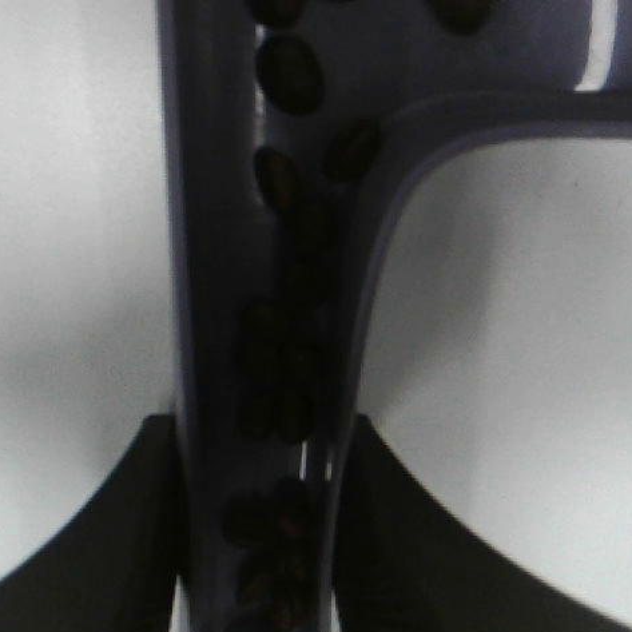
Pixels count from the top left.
For the coffee beans, the width is 11 mm.
